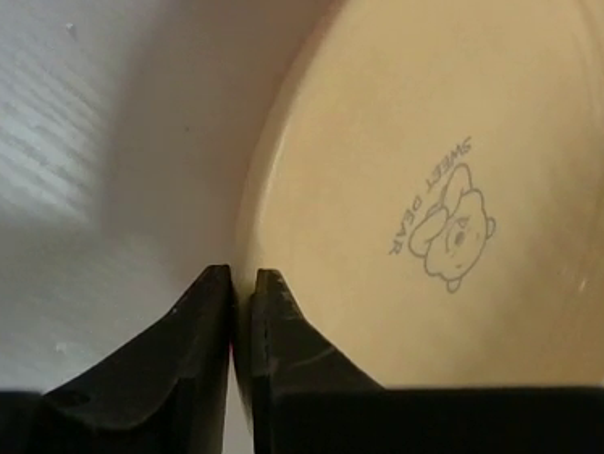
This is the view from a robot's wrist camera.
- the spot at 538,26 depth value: 19.8 centimetres
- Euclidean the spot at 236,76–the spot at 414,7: 5.0 centimetres
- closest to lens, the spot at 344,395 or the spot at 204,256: the spot at 344,395
